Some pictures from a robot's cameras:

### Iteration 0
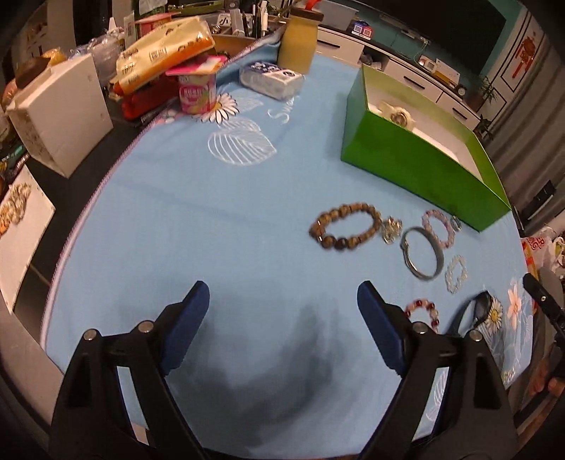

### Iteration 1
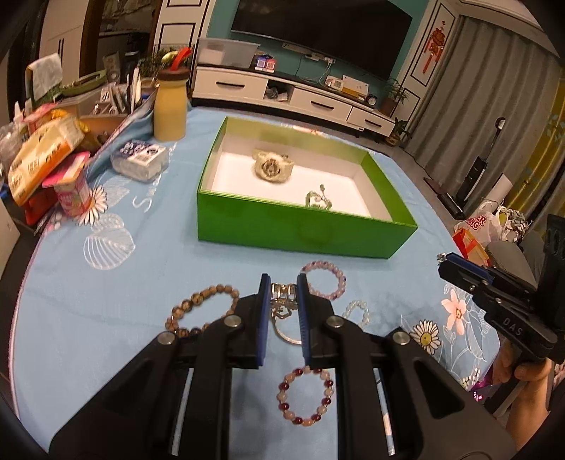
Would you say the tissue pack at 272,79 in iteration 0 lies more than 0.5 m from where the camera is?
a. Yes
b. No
b
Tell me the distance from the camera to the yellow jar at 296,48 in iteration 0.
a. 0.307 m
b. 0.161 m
a
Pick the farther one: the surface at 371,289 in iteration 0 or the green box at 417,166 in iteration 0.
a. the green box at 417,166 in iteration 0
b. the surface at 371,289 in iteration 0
a
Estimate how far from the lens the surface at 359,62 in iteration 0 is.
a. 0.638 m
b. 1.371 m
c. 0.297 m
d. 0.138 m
b
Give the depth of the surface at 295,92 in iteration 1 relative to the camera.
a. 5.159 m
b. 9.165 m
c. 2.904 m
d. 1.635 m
d
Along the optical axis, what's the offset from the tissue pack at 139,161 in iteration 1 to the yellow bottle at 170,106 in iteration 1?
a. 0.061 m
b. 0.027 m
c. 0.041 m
a
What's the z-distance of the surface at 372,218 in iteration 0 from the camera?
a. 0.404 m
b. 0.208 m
b
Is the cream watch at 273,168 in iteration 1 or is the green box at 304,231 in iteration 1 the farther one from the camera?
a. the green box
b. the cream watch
b
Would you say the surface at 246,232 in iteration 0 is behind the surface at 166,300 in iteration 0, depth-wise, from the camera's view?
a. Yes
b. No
a
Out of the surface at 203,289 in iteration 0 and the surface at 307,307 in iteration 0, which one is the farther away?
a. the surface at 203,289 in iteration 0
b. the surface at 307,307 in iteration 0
b
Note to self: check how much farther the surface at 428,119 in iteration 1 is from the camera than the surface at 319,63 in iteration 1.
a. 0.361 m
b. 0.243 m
a
